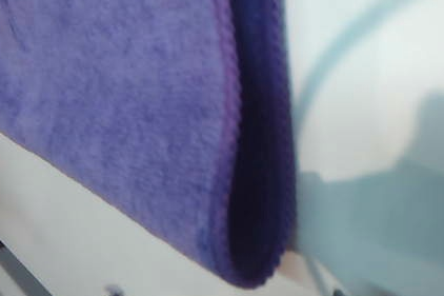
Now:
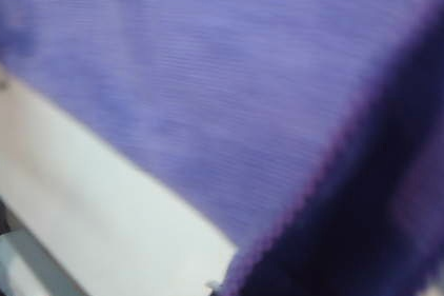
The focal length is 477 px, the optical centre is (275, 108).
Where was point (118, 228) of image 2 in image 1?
[45, 223]
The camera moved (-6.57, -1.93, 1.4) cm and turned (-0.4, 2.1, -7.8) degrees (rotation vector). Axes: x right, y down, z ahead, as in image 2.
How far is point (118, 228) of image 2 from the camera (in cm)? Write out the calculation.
Match in image 1: (45, 223)
Lens distortion: small
Corrected for the turn = (45, 223) rotated by (0.4, -2.1, 7.8) degrees = (10, 188)
Parallax in x = 10 - 118 = -108 px
Pixels from centre = 10 - 275 = -265 px
Depth = (focal length × move right - pixels from centre × move ahead) / parallax = (477 × (-6.57) - (-265) × 1.4) / (-108) = (-3133.89 - (-371)) / (-108) = -2762.89 / (-108) = 25.6 cm
